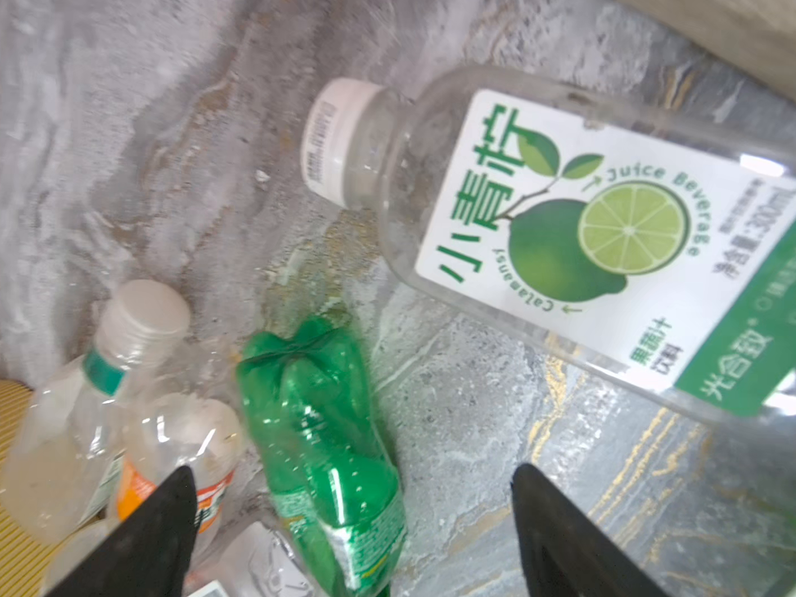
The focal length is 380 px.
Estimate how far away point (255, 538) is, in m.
0.226
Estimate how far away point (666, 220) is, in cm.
9.1
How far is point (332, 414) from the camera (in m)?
0.151
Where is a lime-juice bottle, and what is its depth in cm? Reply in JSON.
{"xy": [332, 475], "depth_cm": 15.2}
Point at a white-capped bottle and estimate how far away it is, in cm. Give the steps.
Position in the image: (62, 466)
Opposite edges: (31, 535), (147, 280)
Size in pixels = √((147 − 31)² + (535 − 280)²) = 280 px
True size ≈ 16.4 cm
Depth = focal length × true size / size in pixels = 380 × 16.4 / 280 = 22.3 cm
